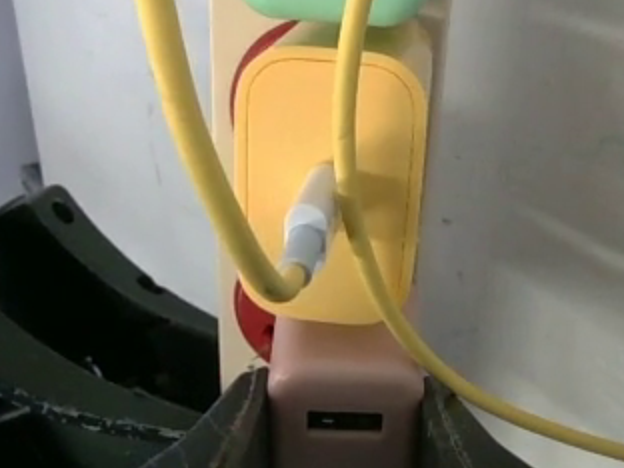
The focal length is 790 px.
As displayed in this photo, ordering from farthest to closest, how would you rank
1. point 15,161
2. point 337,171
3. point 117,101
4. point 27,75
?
point 15,161 → point 27,75 → point 117,101 → point 337,171

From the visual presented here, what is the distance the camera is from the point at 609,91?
168 mm

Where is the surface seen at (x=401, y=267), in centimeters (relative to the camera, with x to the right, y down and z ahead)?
(1.5, 0.6, 13.1)

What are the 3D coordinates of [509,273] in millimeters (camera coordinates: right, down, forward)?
(53, 10, 207)

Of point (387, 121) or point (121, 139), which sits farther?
point (121, 139)

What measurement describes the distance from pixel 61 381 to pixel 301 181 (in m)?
0.091

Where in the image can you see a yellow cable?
(169, 107)

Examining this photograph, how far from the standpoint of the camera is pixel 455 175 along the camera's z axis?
217 millimetres

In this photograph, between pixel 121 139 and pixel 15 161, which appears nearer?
pixel 121 139

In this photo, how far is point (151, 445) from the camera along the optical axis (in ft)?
0.598

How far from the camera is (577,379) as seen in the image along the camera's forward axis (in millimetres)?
194

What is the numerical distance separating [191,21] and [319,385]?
249 millimetres

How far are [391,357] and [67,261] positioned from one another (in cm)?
12.6

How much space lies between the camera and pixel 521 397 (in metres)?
0.214

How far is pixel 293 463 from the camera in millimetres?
96

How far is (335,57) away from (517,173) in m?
0.093

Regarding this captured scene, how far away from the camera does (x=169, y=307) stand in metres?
0.229

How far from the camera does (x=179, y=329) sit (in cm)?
22.3
